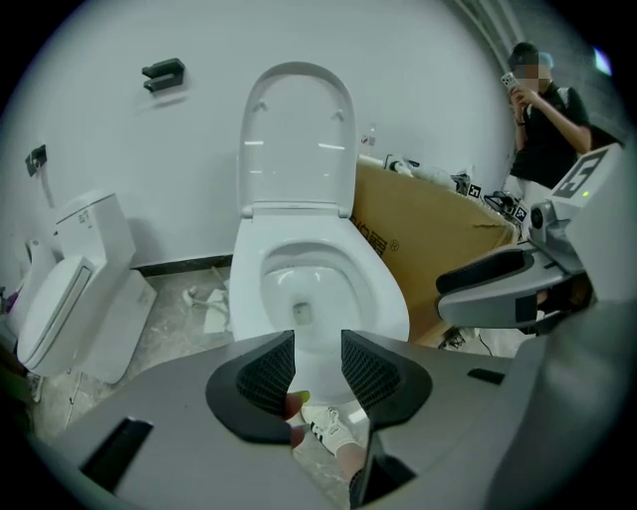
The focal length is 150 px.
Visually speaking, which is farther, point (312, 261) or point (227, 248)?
point (227, 248)

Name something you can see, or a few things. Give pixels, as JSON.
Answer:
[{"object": "person", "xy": [542, 121]}]

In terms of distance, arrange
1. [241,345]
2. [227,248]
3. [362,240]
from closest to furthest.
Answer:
[241,345], [362,240], [227,248]

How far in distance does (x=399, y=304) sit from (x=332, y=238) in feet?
0.80

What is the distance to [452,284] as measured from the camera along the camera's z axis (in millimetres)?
125

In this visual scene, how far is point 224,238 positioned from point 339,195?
661mm

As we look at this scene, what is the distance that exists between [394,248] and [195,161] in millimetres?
874

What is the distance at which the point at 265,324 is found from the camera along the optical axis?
19.9cm

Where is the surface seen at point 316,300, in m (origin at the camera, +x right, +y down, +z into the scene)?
(-0.006, 0.160, 0.524)

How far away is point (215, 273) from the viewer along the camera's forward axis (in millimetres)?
801

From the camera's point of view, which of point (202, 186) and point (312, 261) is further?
point (202, 186)

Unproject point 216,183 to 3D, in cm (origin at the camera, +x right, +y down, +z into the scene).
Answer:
(-48.0, -34.2, 59.2)

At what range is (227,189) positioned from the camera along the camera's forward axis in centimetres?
62.8

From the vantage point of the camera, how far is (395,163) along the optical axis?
0.43 metres

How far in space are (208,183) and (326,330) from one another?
806 millimetres

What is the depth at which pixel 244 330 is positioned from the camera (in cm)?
18.4

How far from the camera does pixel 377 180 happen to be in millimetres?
426

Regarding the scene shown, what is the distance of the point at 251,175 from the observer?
0.42 metres
